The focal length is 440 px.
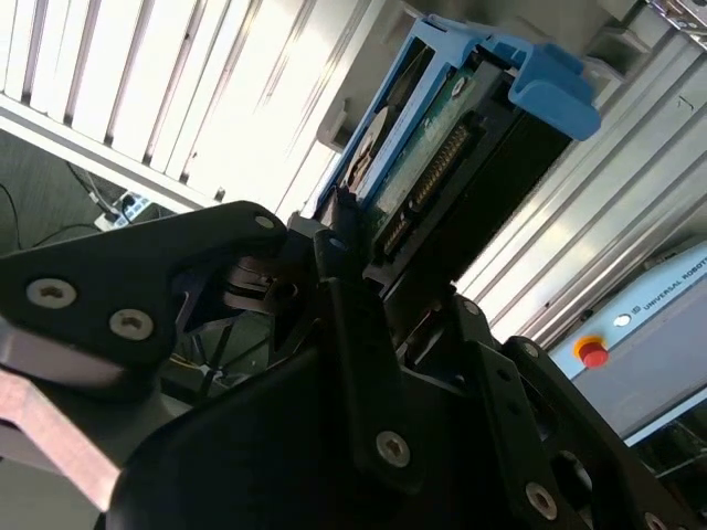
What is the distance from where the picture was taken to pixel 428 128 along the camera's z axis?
13.3cm

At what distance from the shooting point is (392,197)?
134mm

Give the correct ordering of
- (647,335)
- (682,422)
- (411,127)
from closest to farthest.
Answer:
(411,127) < (647,335) < (682,422)

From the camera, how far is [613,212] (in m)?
0.465

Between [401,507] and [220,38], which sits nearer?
[401,507]

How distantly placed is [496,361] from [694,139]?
1.520 feet

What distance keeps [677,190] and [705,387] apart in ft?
0.906

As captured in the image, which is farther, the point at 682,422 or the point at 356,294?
the point at 682,422

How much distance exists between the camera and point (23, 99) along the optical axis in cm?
42.0

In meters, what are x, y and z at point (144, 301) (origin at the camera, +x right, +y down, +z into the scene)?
(-0.035, 0.007, 0.073)

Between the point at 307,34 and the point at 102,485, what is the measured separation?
39.6cm

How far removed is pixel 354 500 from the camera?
6.1 centimetres

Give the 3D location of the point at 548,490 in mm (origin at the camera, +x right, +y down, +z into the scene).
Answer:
(33, 38, 72)

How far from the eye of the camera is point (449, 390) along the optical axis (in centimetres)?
9.4

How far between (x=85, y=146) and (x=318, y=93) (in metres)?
0.243

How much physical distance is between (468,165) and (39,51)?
0.456 meters

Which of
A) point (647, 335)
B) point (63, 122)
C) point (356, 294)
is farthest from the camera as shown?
point (647, 335)

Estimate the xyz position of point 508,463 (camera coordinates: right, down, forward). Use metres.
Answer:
(0.026, 0.034, 0.073)

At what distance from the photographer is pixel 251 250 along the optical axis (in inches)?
4.06

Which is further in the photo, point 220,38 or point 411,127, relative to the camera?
point 220,38

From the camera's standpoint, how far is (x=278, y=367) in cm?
7.9

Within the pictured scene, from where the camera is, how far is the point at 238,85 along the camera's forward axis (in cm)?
40.7
